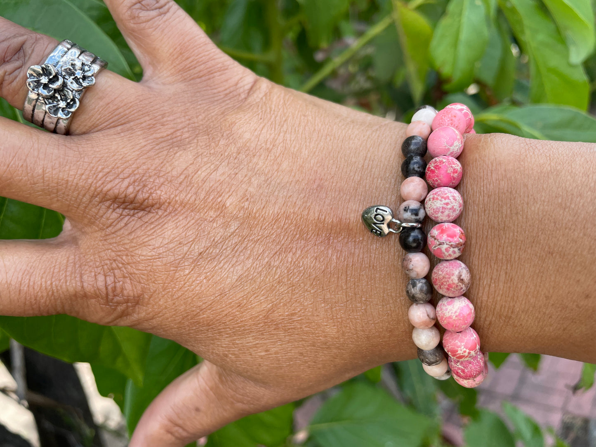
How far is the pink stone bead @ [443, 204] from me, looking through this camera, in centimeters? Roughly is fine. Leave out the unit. 18
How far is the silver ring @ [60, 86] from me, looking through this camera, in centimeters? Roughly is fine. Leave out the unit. 18
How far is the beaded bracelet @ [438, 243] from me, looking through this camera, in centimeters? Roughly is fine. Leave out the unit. 18
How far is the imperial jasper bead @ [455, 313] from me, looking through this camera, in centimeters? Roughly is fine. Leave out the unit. 18
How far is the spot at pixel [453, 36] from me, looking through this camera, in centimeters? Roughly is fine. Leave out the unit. 24
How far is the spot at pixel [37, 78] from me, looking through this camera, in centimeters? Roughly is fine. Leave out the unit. 18
